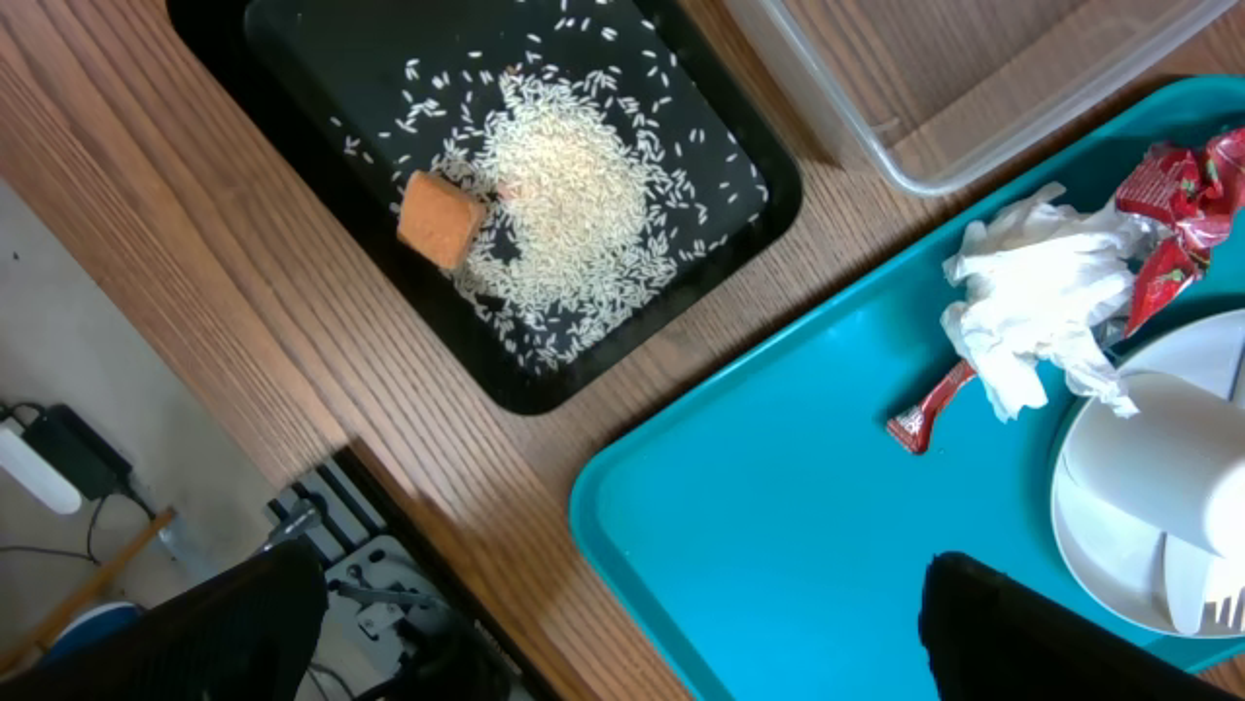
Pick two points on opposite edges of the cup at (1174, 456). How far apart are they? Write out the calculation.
Real span ≈ 6.7 cm
Endpoints: (1144, 519), (1205, 393)
Span in pixels = √((1205 - 1144)² + (519 - 393)²) = 140 px
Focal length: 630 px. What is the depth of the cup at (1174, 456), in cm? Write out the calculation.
Depth = focal length × real span / span in pixels = 630 × 6.7 / 140 = 30.1 cm
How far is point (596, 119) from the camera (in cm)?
32.3
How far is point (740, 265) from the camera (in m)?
0.316
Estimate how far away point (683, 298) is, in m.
0.336
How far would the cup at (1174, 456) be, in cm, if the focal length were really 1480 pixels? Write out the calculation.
Depth = focal length × real span / span in pixels = 1480 × 6.7 / 140 = 70.8 cm
